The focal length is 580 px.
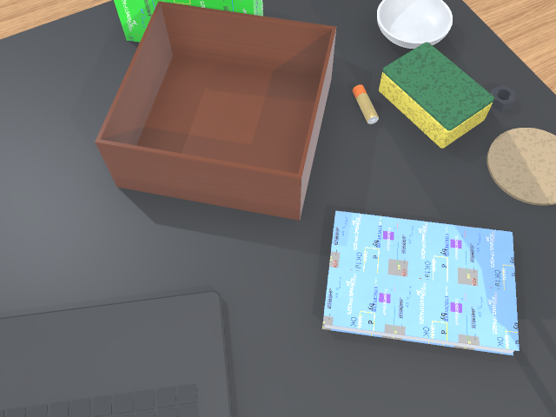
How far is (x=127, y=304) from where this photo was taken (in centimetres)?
56.3

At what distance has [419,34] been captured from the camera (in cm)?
74.5

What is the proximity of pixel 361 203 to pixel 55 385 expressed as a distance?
35.2 centimetres

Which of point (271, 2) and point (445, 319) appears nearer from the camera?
point (445, 319)

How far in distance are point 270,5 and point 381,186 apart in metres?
0.31

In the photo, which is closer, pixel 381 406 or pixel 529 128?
pixel 381 406

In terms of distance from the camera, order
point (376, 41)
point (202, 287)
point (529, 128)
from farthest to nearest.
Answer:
point (376, 41), point (529, 128), point (202, 287)

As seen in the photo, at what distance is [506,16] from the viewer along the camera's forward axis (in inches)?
72.04

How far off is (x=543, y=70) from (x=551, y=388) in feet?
4.67

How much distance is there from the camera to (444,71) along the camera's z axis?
667 mm

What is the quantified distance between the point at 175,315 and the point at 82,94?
0.32 meters

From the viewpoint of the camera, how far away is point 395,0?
755 millimetres

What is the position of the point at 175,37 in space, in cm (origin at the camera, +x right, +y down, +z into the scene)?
(-12.4, -20.8, 70.5)

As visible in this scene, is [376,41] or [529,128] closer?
[529,128]

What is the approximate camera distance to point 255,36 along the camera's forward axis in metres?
0.67

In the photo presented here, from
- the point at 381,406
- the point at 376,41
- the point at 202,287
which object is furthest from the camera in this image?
the point at 376,41

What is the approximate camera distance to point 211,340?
545mm

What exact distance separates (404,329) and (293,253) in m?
0.14

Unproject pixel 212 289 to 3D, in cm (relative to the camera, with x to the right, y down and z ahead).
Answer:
(-6.6, 8.2, 58.2)

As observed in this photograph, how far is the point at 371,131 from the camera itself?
0.68 m

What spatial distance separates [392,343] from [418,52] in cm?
34.2

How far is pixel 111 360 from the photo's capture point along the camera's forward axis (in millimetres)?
536

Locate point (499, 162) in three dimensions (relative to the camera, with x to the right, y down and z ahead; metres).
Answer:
(0.248, -0.052, 0.648)
